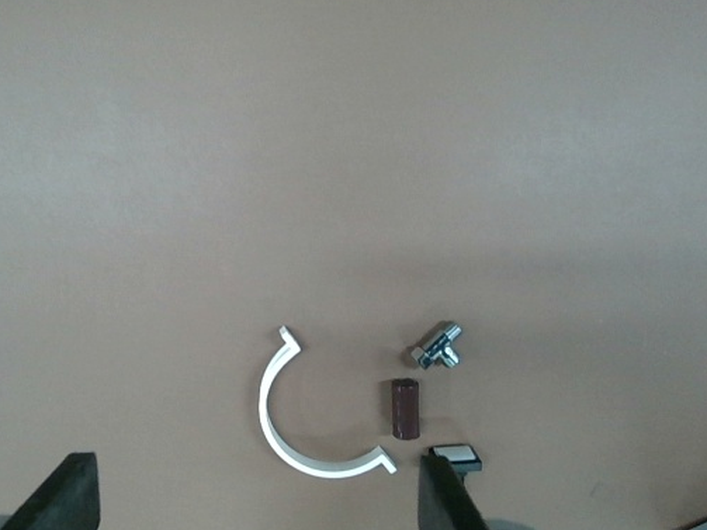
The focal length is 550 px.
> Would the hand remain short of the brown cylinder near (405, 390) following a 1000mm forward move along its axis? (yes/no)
No
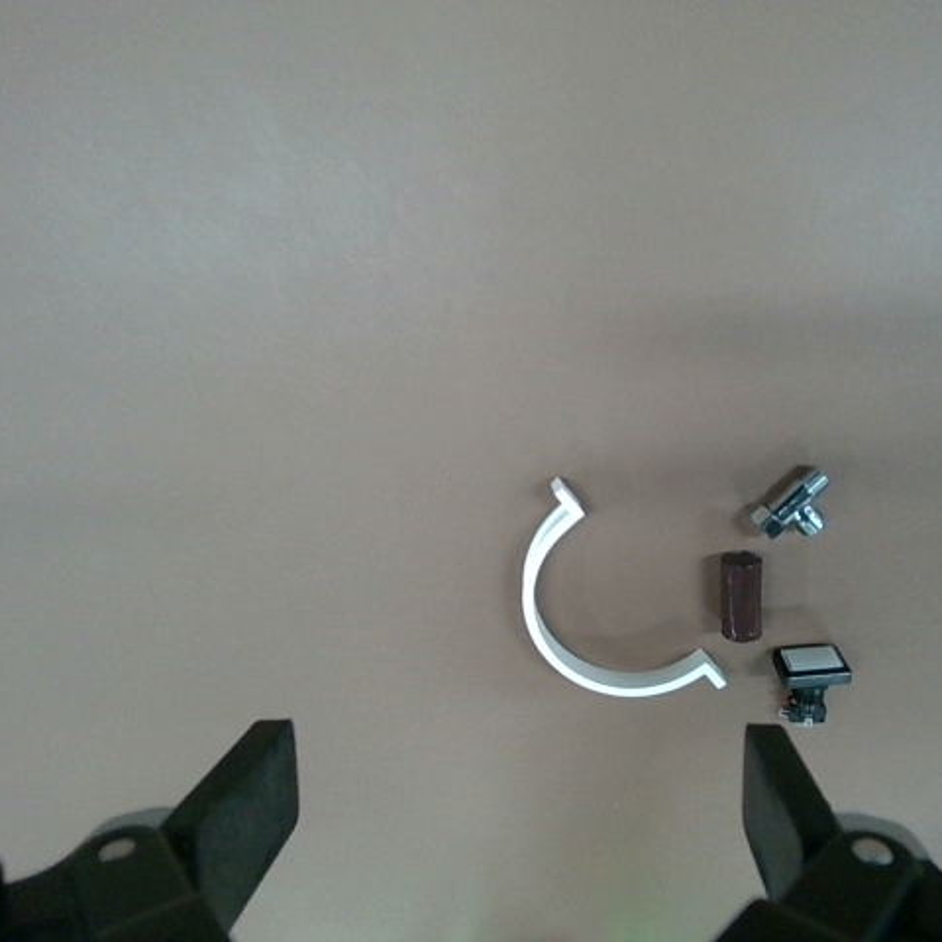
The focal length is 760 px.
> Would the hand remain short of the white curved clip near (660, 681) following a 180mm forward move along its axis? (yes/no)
Yes
